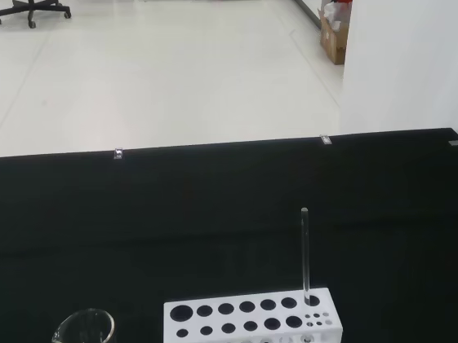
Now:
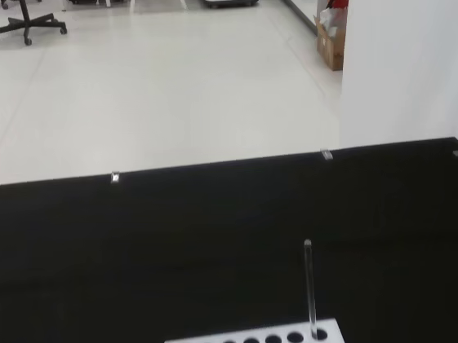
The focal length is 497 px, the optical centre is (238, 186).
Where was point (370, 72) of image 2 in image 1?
[371, 63]
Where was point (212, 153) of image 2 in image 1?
[212, 141]
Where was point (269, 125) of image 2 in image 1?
[270, 116]
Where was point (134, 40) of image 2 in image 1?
[138, 26]
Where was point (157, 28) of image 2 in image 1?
[161, 16]
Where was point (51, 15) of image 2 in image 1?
out of view
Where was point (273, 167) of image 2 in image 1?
[273, 149]
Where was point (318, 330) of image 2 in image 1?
[311, 296]
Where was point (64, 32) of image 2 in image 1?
[68, 16]
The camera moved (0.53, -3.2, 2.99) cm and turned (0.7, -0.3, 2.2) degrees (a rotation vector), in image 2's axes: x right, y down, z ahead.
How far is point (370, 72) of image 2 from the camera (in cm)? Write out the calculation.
Same point in image 1: (371, 63)
Lens distortion: small
Without the rotation = (371, 63) rotated by (-0.7, 0.3, -2.2) degrees = (369, 64)
Parallax in y = 64 - 72 = -8 px, too small to triangulate
Depth by eye ≈ 164.0 cm
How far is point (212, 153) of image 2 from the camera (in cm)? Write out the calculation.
Same point in image 1: (212, 141)
Lens distortion: small
Without the rotation = (212, 141) rotated by (-0.7, 0.3, -2.2) degrees = (213, 148)
Parallax in y = 148 - 153 = -5 px, too small to triangulate
Depth by eye ≈ 260.8 cm
